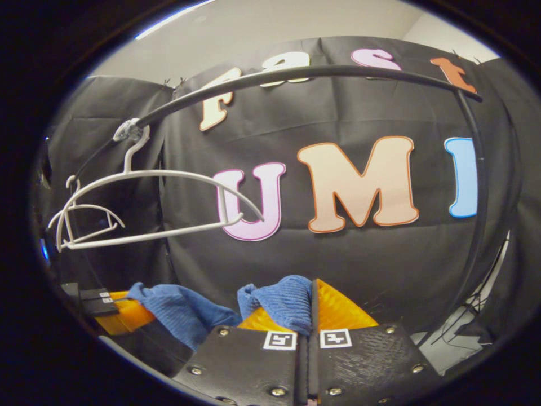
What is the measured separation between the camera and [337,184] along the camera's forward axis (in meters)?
0.501

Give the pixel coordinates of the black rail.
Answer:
[305, 74]

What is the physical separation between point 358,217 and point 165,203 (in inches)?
33.64

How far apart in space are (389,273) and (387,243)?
4.93 inches

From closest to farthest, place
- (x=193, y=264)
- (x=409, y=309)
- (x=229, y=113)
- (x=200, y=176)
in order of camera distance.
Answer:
1. (x=200, y=176)
2. (x=409, y=309)
3. (x=229, y=113)
4. (x=193, y=264)

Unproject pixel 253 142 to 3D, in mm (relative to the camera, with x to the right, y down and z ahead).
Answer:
(-69, -252, 636)

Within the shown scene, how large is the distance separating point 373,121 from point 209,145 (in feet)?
2.153

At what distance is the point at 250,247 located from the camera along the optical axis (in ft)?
2.085

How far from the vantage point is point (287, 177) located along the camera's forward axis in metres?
0.582

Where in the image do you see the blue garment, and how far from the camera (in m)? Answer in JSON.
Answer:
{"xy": [282, 302], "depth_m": 0.097}

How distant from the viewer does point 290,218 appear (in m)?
0.585

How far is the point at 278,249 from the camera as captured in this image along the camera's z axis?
599 mm

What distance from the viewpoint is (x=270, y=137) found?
60.3cm

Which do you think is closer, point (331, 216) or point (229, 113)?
point (331, 216)

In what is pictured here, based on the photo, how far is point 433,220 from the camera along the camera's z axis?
15.02 inches

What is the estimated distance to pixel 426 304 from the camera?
0.379 meters

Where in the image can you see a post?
[479, 198]

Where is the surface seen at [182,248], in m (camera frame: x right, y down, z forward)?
(-0.436, 0.242, 0.773)

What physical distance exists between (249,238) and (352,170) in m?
0.434

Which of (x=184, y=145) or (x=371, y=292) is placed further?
(x=184, y=145)
